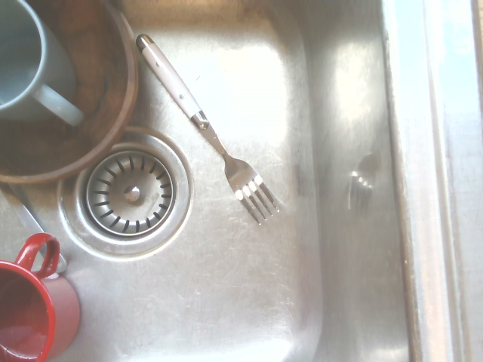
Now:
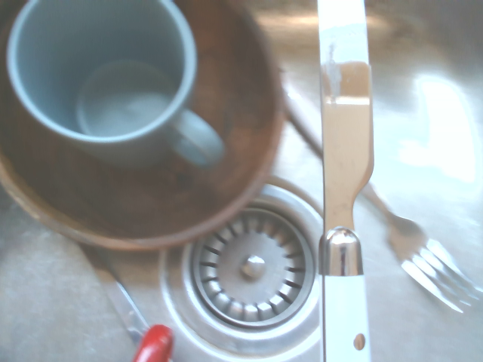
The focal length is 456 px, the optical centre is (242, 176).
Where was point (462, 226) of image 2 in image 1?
[280, 164]
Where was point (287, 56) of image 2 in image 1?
[159, 28]
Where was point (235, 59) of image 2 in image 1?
[106, 35]
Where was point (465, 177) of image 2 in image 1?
[286, 127]
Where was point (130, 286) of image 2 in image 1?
[36, 208]
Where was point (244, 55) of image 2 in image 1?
[111, 33]
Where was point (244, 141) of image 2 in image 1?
[117, 100]
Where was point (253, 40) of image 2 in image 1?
[113, 23]
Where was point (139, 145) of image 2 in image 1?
[19, 110]
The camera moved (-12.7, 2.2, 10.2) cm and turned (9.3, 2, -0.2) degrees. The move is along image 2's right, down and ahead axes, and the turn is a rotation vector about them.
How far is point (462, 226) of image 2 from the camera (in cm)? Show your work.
Same point in image 1: (280, 164)
Lens distortion: small
Corrected for the turn = (280, 164) rotated by (-9.3, -2, 0.2) degrees = (264, 238)
Parallax in x = 264 − 462 = -198 px
Pixels from centre = 264 − 242 = 22 px
Depth = (focal length × move right − pixels from centre × move ahead) / parallax = (456 × (-12.7) − 22 × 10.2) / (-198) = (-5791.2 − 224.4) / (-198) = -6015.6 / (-198) = 30.4 cm
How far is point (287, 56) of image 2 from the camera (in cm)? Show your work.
Same point in image 1: (159, 28)
Lens distortion: small
Corrected for the turn = (159, 28) rotated by (-9.3, -2, 0.2) degrees = (146, 105)
Parallax in x = 146 − 287 = -141 px
Pixels from centre = 146 − 242 = -96 px
Depth = (focal length × move right − pixels from centre × move ahead) / parallax = (456 × (-12.7) − (-96) × 10.2) / (-141) = (-5791.2 − (-979.2)) / (-141) = -4812 / (-141) = 34.1 cm
